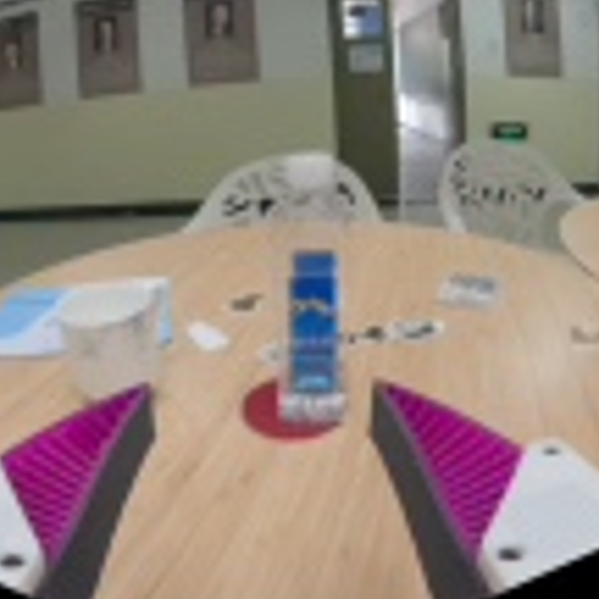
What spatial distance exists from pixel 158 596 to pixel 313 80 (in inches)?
157.17

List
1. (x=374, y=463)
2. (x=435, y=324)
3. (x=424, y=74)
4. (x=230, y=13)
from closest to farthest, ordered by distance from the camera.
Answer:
(x=374, y=463) < (x=435, y=324) < (x=230, y=13) < (x=424, y=74)

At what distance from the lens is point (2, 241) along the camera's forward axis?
372.2cm

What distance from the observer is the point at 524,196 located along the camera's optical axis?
1.684 metres

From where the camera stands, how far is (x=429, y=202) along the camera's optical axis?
4.200 m

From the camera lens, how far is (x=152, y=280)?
70.2cm

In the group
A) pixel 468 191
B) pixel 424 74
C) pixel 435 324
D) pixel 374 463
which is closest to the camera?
pixel 374 463

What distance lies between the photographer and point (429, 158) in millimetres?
4112

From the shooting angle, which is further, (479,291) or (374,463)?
(479,291)

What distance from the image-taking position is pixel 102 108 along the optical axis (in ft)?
12.452

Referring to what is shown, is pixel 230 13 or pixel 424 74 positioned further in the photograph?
pixel 424 74

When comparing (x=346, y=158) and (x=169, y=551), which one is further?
(x=346, y=158)

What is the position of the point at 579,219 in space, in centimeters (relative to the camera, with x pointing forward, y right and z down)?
(85.8, 57.2, -13.6)

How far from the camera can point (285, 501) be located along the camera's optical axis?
0.319m

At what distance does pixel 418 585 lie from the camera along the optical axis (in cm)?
24.4

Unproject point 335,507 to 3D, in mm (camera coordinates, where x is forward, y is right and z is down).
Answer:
(313, 27, 145)

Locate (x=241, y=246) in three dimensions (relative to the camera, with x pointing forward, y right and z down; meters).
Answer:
(0.835, -0.100, -0.090)

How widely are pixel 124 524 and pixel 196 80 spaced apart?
13.134ft

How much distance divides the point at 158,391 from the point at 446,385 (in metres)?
0.268

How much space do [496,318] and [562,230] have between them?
0.395m

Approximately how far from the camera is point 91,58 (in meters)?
3.592

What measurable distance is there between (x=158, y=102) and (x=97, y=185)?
99.6 cm

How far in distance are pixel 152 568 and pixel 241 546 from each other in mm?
58
